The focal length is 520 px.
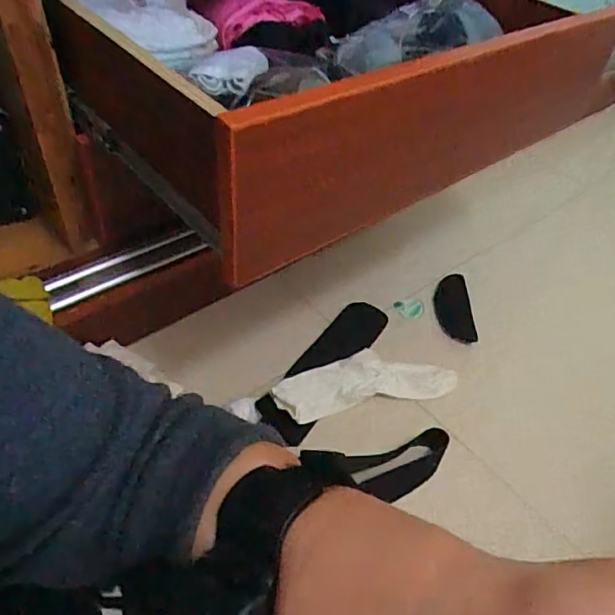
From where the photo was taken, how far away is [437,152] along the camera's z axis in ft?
1.86

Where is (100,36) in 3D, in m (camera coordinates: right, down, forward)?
(-0.223, -0.292, 0.565)

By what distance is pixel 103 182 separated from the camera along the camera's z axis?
2.534 feet

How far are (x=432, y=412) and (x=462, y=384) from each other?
64 mm

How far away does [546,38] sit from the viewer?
23.52 inches

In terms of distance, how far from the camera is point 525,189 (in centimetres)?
126.8

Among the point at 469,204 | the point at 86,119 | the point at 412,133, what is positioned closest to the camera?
the point at 412,133

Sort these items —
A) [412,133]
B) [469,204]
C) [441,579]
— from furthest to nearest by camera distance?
1. [469,204]
2. [412,133]
3. [441,579]

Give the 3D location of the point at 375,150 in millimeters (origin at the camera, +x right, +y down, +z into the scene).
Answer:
(67, -154, 506)

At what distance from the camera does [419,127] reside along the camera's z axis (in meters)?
0.53

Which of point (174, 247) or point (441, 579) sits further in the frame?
point (174, 247)

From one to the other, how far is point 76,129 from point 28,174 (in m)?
0.12

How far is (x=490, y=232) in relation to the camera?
109.6 centimetres

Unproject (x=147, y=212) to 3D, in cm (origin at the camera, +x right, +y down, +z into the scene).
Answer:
(-24.2, -14.4, 80.0)

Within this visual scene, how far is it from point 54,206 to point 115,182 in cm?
10.3

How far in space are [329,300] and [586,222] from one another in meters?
0.75

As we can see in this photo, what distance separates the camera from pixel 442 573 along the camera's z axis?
0.18 metres

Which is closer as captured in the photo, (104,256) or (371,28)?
(371,28)

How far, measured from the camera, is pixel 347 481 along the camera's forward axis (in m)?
0.23

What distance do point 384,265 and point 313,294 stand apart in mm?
153

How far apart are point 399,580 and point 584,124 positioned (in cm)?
172.6

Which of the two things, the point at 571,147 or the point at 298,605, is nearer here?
the point at 298,605

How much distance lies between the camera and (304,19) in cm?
77.5
